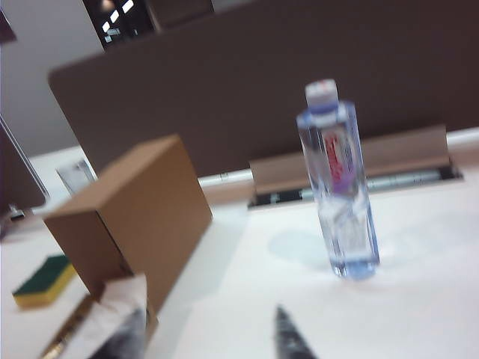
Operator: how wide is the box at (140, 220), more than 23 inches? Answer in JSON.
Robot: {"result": false}
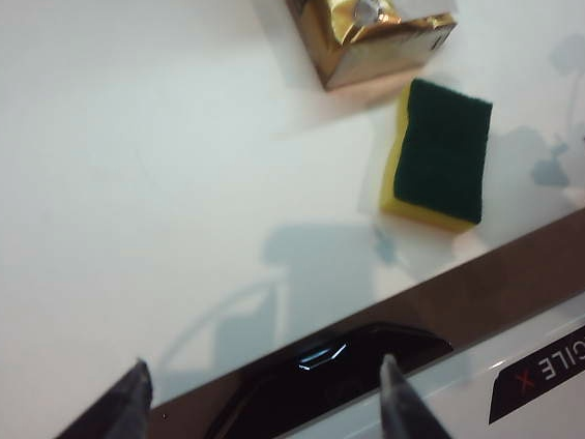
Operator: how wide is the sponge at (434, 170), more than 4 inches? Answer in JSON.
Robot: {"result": false}
